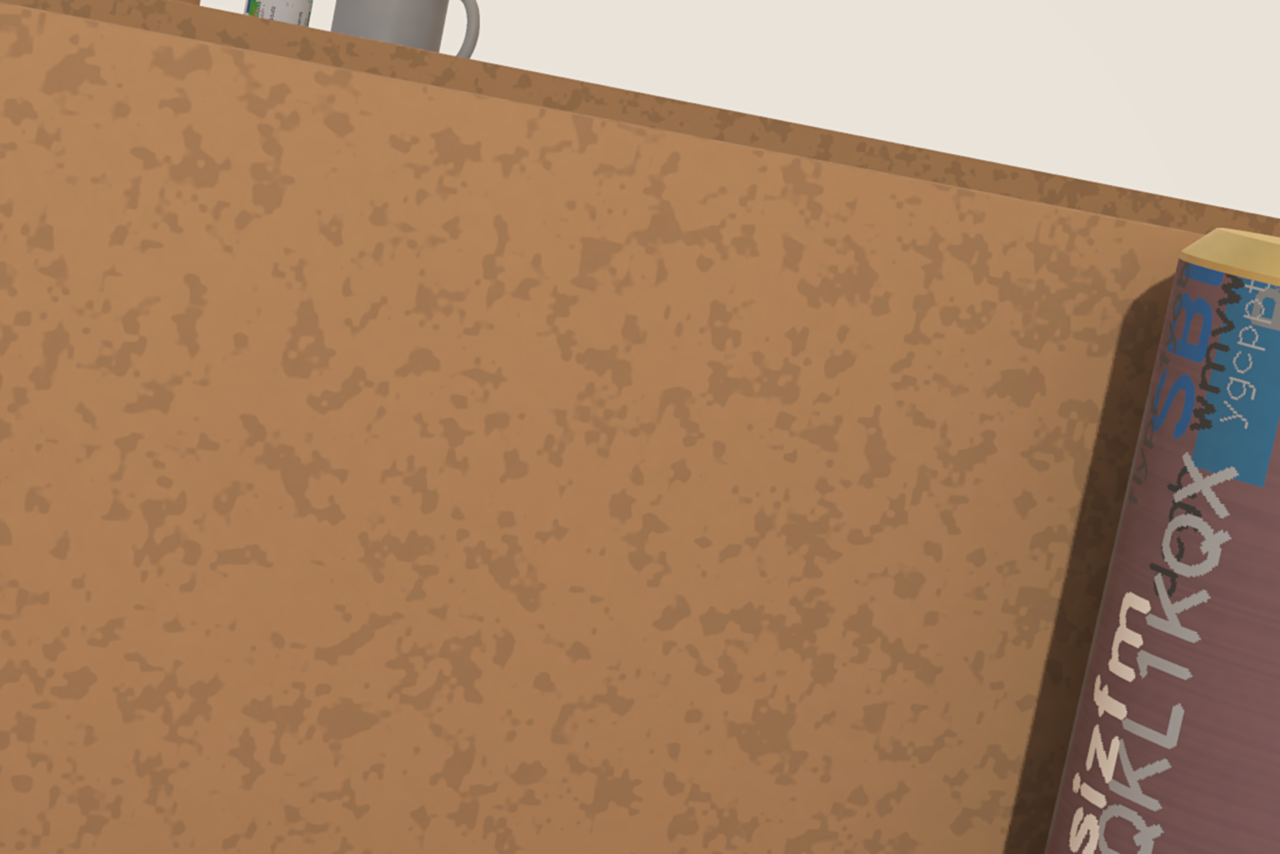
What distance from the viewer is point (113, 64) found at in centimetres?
36.8

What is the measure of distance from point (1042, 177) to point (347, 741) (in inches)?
13.23

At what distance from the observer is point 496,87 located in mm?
642

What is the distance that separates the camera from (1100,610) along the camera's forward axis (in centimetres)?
40.2

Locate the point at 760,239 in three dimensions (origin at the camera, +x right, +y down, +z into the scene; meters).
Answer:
(0.016, -0.025, 0.399)

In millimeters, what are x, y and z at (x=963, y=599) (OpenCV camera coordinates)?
(46, 25, 419)

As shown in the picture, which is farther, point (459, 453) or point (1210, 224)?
point (1210, 224)

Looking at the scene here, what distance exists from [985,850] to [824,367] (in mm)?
77

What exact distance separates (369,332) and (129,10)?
0.252 metres

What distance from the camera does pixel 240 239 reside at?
377 millimetres

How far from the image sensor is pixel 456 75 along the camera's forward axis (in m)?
0.639

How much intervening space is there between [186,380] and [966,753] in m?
0.126

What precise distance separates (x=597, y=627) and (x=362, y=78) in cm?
8.2

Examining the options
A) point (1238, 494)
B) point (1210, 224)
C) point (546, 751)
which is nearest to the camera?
point (1238, 494)

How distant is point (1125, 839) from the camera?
38.3cm

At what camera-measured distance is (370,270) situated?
383 mm

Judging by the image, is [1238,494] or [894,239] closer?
[1238,494]

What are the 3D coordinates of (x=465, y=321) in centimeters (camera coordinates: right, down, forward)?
(-2.3, -1.4, 38.9)

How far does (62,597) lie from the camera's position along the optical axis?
1.243ft

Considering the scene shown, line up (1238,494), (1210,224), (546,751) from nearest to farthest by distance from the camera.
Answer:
(1238,494) → (546,751) → (1210,224)

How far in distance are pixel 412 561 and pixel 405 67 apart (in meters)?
0.261

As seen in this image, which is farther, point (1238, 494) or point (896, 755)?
point (896, 755)

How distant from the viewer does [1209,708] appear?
37.4 centimetres
